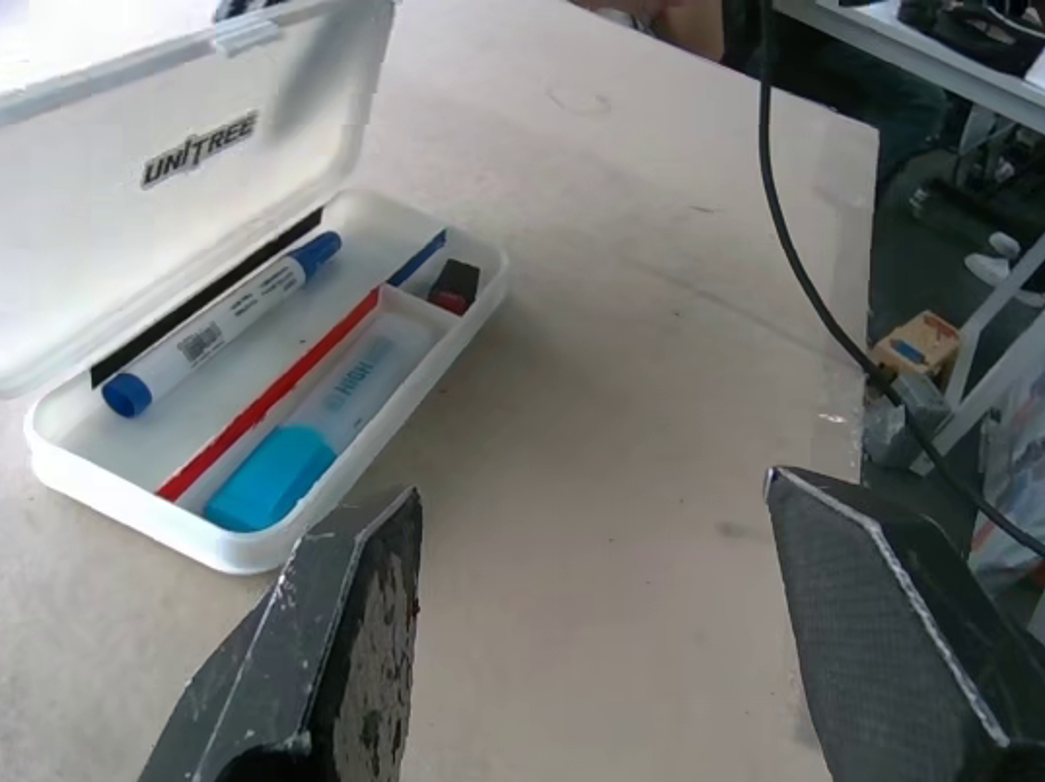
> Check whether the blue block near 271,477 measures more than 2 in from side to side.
no
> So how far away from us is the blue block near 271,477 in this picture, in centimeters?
~23.3 cm
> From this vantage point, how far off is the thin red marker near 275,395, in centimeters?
~25.7 cm
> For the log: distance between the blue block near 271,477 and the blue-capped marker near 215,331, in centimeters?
~6.4 cm
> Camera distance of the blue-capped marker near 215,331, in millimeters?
~261 mm
